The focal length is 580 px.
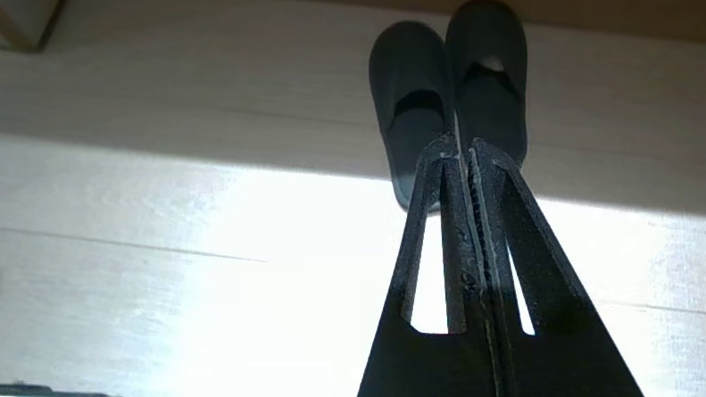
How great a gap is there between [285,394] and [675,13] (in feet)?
2.410

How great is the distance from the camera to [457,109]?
0.737 metres

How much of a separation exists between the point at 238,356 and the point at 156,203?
0.715ft

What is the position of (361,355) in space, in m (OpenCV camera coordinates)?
(0.010, 0.175, 0.654)

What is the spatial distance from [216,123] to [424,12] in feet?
1.079

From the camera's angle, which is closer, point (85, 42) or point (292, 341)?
point (292, 341)

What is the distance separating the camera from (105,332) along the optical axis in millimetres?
692

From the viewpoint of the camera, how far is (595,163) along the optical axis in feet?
2.324

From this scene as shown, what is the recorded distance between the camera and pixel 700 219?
0.670m

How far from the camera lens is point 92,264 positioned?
72.2cm

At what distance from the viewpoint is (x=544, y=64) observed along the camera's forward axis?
765mm

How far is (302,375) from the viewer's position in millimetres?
655

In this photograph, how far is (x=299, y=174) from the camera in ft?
2.430

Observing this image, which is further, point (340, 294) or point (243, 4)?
point (243, 4)

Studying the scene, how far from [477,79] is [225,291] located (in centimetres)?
40.6

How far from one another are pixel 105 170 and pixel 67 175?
0.048 meters

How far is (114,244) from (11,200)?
150 mm

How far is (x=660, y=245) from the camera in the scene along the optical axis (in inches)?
26.11

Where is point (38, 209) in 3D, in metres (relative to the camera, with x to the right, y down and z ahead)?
(-0.384, 0.012, 0.754)

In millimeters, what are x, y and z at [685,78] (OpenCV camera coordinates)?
(457, -165, 738)
